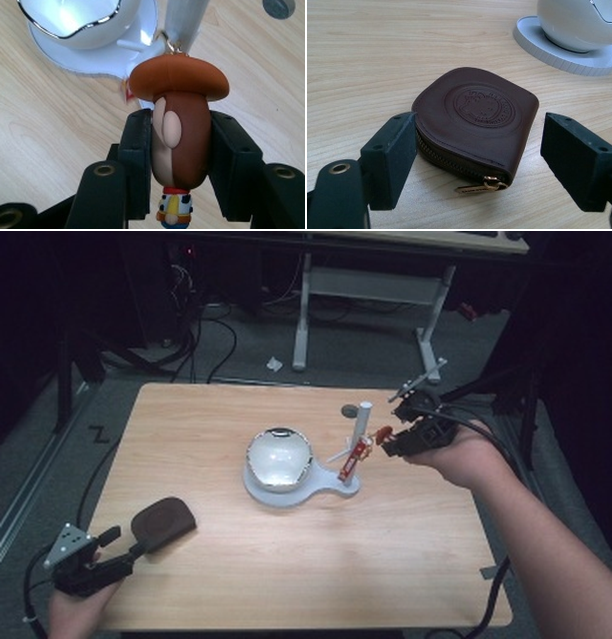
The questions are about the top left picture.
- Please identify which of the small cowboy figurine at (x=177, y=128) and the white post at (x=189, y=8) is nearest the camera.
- The nearer one is the small cowboy figurine.
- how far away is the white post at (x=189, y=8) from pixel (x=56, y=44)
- roughly 0.251 m
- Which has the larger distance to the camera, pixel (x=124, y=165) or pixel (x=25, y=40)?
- Pixel (x=25, y=40).
